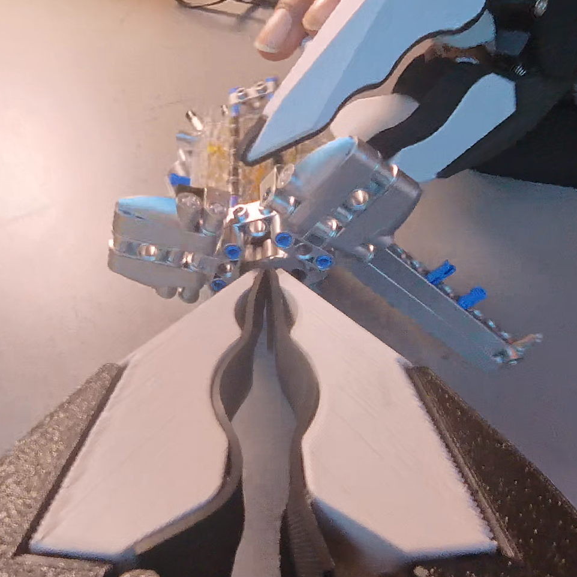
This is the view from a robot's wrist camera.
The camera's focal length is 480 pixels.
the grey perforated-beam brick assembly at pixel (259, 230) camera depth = 15 centimeters
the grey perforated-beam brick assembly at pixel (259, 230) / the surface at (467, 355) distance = 9 centimeters
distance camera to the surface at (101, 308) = 21 centimeters
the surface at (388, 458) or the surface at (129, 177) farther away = The surface at (129, 177)
